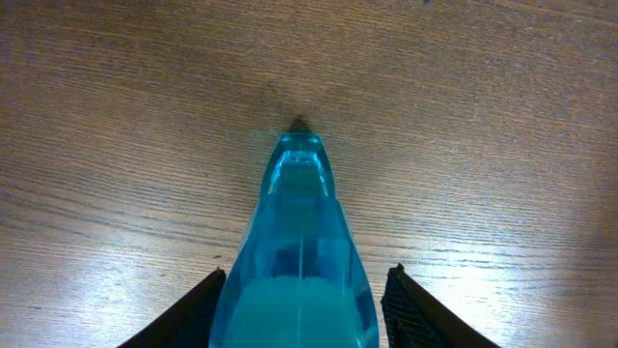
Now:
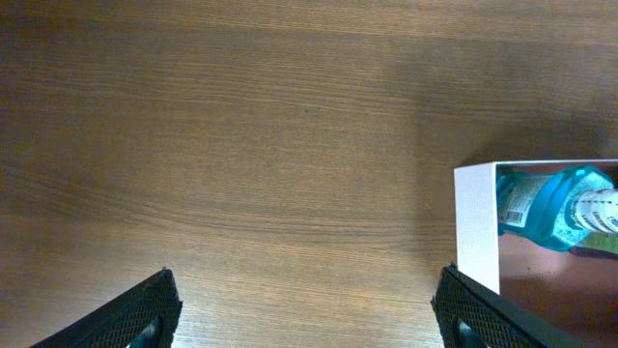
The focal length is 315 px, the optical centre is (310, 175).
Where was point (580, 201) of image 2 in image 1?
out of view
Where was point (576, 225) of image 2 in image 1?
out of view
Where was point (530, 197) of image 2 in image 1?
out of view
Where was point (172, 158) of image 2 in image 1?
[88, 92]
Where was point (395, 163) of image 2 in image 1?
[588, 139]
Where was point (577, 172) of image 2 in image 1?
out of view
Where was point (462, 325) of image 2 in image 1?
on the gripper
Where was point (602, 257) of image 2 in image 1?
out of view
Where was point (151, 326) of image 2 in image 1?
on the gripper
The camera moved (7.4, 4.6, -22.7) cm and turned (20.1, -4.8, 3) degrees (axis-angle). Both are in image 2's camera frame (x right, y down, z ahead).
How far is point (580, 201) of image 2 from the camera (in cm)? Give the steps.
In image 1: out of view, so can't triangulate
Depth ~ 24.1 cm
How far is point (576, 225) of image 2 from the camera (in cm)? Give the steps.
In image 1: out of view, so can't triangulate
Depth ~ 24.9 cm
